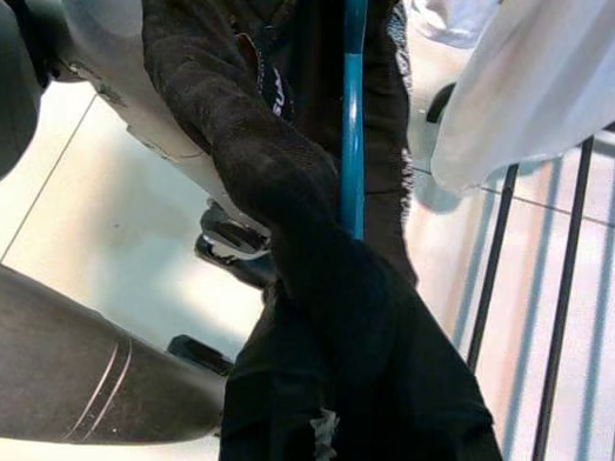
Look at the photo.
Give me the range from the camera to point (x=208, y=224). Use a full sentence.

From the look of it, point (x=208, y=224) is 56.0 cm from the camera.

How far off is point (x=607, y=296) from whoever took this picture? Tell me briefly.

The distance between the lens and point (x=607, y=296) is 78.5 cm.

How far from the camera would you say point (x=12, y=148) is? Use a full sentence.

From the viewpoint of this photo, point (x=12, y=148) is 24.8 cm away.

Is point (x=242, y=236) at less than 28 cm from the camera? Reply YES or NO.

NO.

